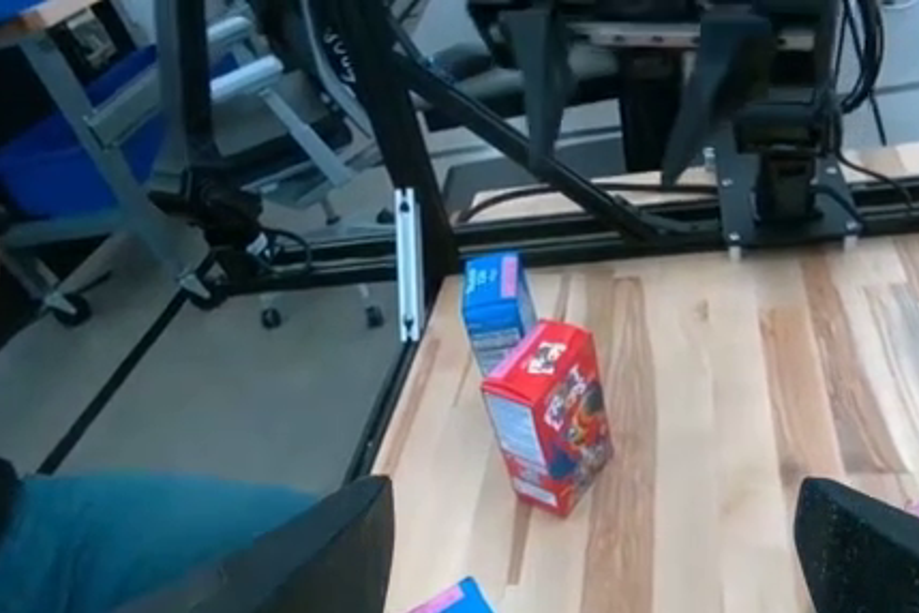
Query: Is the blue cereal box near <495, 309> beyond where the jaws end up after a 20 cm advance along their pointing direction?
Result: Yes.
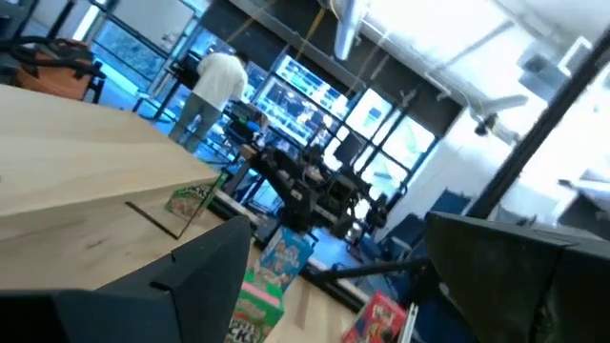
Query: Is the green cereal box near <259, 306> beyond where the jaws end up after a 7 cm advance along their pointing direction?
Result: Yes.
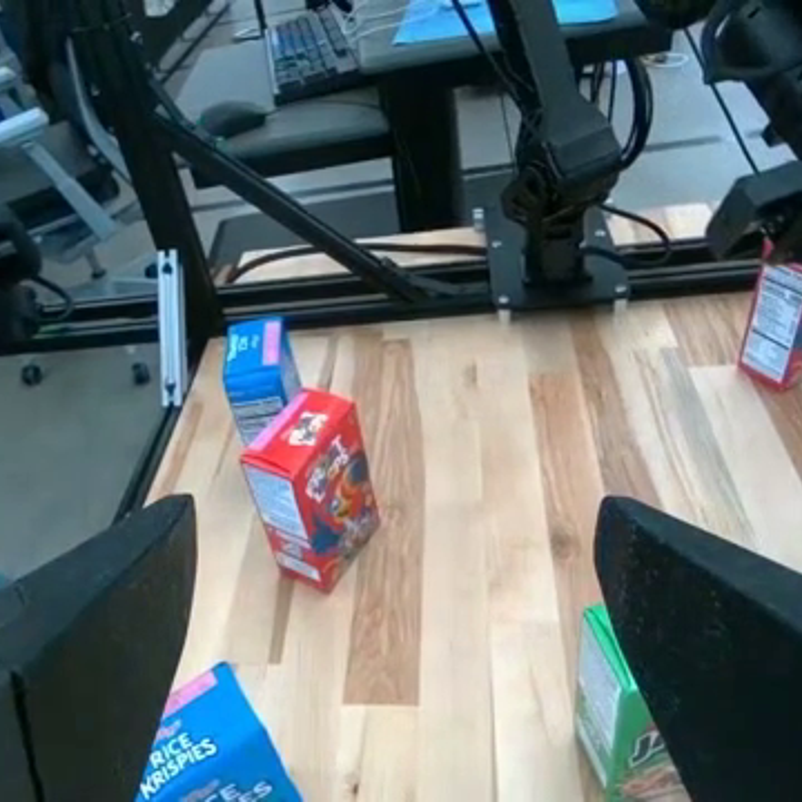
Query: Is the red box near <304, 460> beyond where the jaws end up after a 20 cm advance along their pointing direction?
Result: Yes.
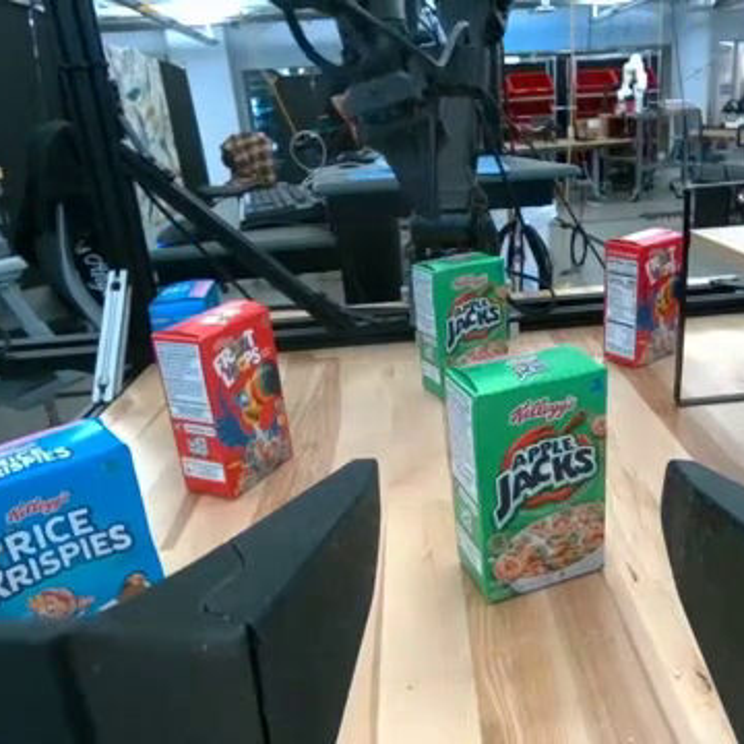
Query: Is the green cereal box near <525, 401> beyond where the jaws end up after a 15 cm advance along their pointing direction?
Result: Yes.
